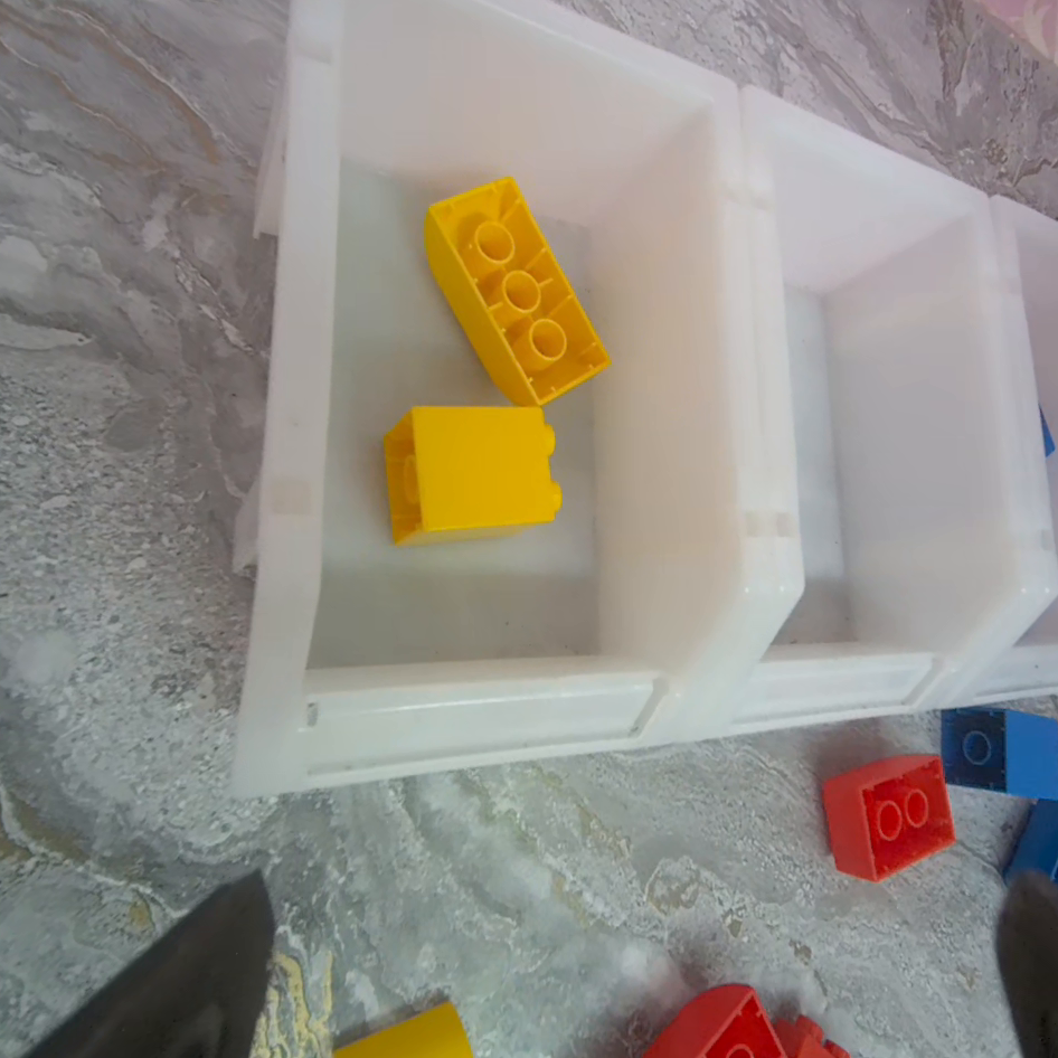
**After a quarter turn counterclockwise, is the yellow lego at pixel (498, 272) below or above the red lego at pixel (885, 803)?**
Below

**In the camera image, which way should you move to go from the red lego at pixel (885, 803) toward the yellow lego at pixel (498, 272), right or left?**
Left

